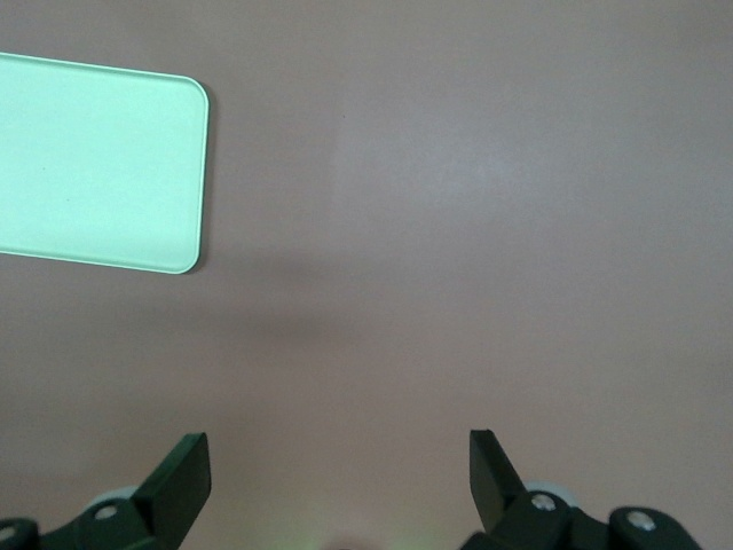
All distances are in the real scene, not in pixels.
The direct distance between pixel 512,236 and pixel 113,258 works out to 56.1 cm.
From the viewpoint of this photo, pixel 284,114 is 59.2 cm away.
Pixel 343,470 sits 67.2 cm from the camera.
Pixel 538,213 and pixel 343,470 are 47.4 cm apart.
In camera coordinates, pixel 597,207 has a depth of 60.6 cm.
